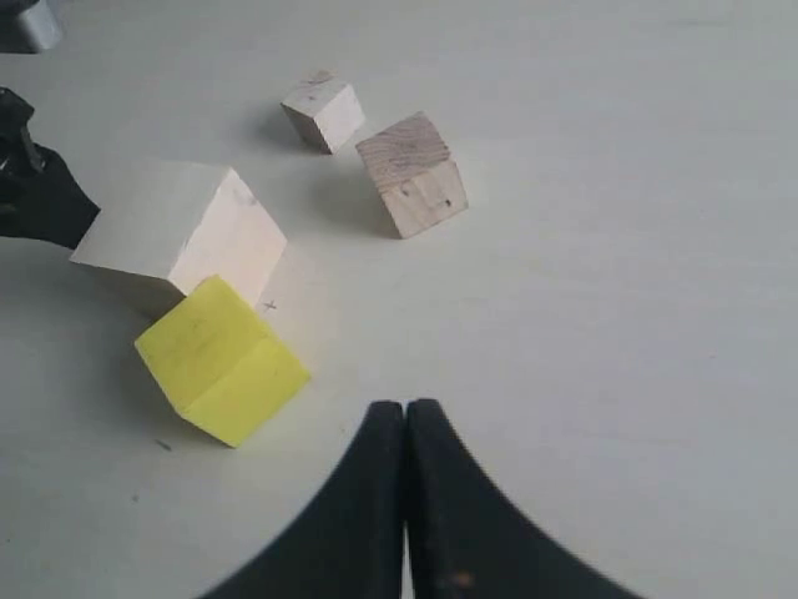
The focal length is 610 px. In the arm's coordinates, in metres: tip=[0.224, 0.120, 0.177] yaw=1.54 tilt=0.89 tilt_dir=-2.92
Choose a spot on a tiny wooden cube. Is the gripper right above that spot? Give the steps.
Tiny wooden cube: pixel (412, 167)
Spot straight below the gripper: (517, 546)
Gap right in the picture ≈ -0.040 m
Gap up in the picture ≈ 0.204 m
Picture right, in the arm's axes = (cos(yaw), sin(yaw)) = (cos(1.54), sin(1.54)) = (0.031, 1.000)
Picture up, in the arm's axes = (-sin(yaw), cos(yaw)) = (-1.000, 0.031)
Move = gap right × picture right + gap up × picture up = -0.040 × (0.031, 1.000) + 0.204 × (-1.000, 0.031) = (-0.205, -0.034) m
Goal = tip + move = (0.224, 0.120) + (-0.205, -0.034) = (0.019, 0.086) m
Length of the move = √((-0.205)² + (-0.034)²) = 0.208 m
Lined up (within 0.02 m)? 0.208 ≥ 0.02, so no
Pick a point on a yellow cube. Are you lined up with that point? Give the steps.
Yellow cube: pixel (220, 365)
Spot straight below the gripper: (517, 546)
Gap right in the picture ≈ -0.139 m
Gap up in the picture ≈ 0.083 m
Picture right, in the arm's axes = (cos(yaw), sin(yaw)) = (cos(1.54), sin(1.54)) = (0.031, 1.000)
Picture up, in the arm's axes = (-sin(yaw), cos(yaw)) = (-1.000, 0.031)
Move = gap right × picture right + gap up × picture up = -0.139 × (0.031, 1.000) + 0.083 × (-1.000, 0.031) = (-0.087, -0.136) m
Goal = tip + move = (0.224, 0.120) + (-0.087, -0.136) = (0.137, -0.016) m
Length of the move = √((-0.087)² + (-0.136)²) = 0.161 m
Lined up (within 0.02 m)? 0.161 ≥ 0.02, so no
